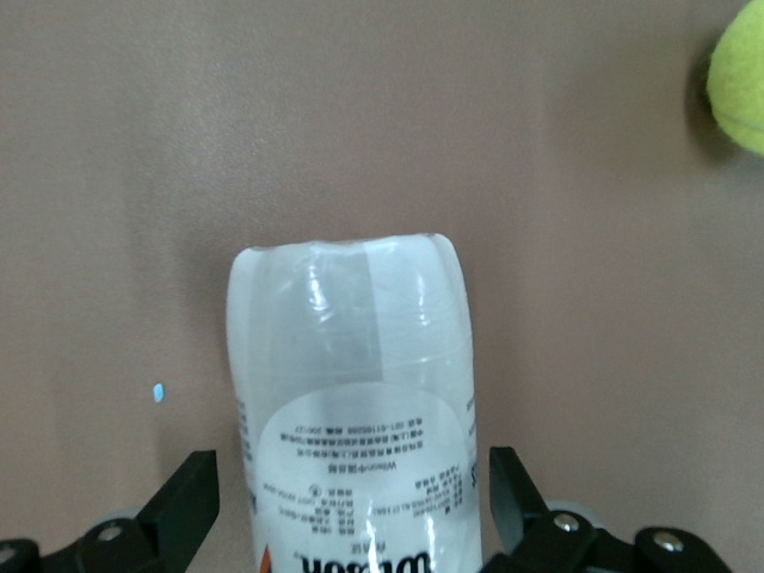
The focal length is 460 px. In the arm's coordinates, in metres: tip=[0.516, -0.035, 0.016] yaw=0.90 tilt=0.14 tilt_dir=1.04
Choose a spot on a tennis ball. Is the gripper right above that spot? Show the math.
Tennis ball: pixel (735, 72)
Going straight down, the gripper lands at: (354, 456)
Gap right in the picture ≈ 0.145 m
Gap up in the picture ≈ 0.136 m
Picture right, in the arm's axes = (cos(yaw), sin(yaw)) = (cos(0.90), sin(0.90)) = (0.622, 0.783)
Picture up, in the arm's axes = (-sin(yaw), cos(yaw)) = (-0.783, 0.622)
Move = gap right × picture right + gap up × picture up = 0.145 × (0.622, 0.783) + 0.136 × (-0.783, 0.622) = (-0.016, 0.198) m
Goal = tip + move = (0.516, -0.035) + (-0.016, 0.198) = (0.500, 0.163) m
Distance to move = √((-0.016)² + 0.198²) = 0.199 m
Lined up (within 0.02 m)? 0.199 ≥ 0.02, so no
